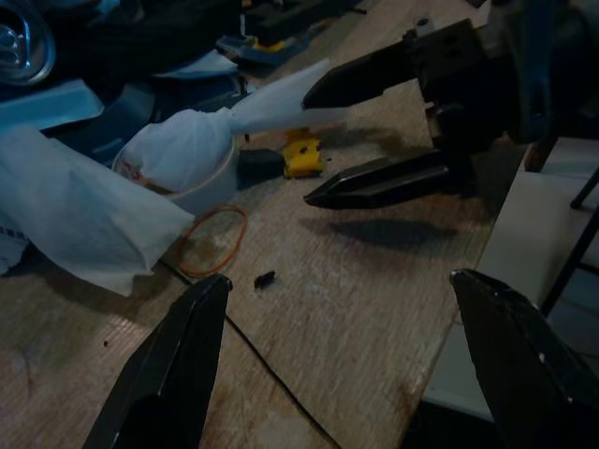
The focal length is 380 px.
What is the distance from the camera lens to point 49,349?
0.191 meters

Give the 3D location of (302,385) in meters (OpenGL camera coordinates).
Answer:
(-0.001, -0.070, -0.166)

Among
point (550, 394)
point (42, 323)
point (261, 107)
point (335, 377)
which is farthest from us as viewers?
point (261, 107)

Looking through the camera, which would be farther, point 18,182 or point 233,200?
point 233,200

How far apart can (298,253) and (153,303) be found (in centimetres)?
8.2

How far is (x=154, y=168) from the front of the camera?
0.742 ft

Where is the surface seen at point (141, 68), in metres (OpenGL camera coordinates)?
(-0.120, 0.117, -0.277)

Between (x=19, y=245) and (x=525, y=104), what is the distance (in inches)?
10.72

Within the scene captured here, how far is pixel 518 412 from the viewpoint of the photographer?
0.248ft

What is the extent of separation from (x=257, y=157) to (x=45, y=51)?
0.149 meters

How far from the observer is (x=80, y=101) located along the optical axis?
24.5 centimetres

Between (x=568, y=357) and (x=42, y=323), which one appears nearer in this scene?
(x=568, y=357)

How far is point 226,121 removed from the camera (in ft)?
0.799

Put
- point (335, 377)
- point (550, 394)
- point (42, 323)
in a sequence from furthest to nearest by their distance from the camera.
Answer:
point (42, 323) → point (335, 377) → point (550, 394)

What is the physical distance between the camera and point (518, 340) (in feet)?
0.252

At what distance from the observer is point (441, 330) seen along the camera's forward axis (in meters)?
0.175

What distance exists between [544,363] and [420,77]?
153 millimetres

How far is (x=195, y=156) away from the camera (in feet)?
0.765

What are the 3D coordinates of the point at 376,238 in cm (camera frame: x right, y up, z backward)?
(4.0, -0.7, -21.2)

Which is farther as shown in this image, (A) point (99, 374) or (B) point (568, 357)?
(A) point (99, 374)

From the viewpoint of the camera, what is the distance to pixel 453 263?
7.72 inches

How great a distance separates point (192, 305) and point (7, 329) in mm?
179

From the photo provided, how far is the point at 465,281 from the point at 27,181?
203mm
